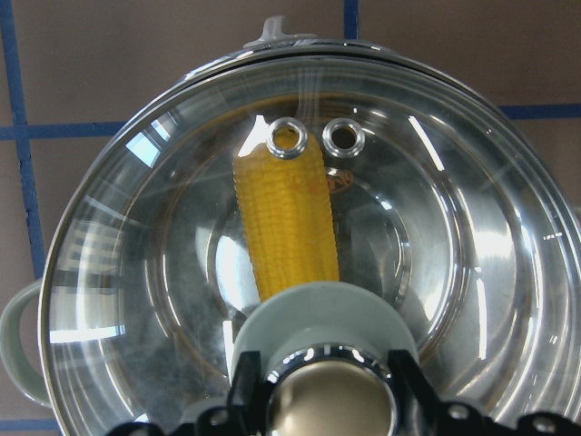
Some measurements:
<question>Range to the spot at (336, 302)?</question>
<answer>5.9 in</answer>
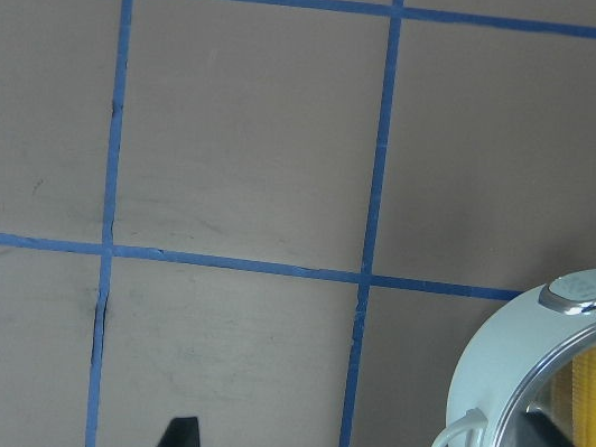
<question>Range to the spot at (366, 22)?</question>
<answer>18.1 in</answer>
